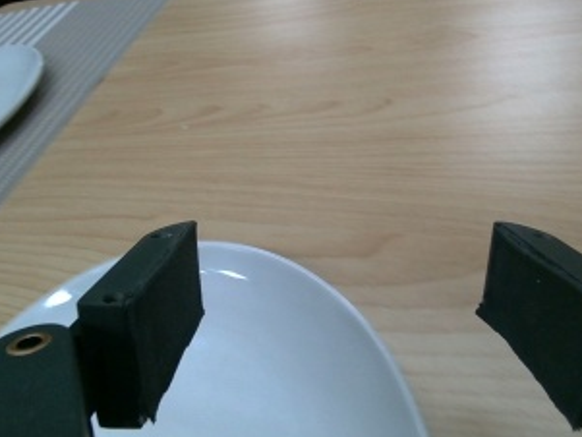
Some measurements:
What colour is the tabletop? The tabletop is light brown.
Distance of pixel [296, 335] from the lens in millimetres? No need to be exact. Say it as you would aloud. one hundred sixty-six millimetres
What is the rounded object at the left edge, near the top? It looks like part of a plate.
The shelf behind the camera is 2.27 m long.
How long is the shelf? 2.27 m
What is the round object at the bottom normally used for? It is normally used for holding or serving food.
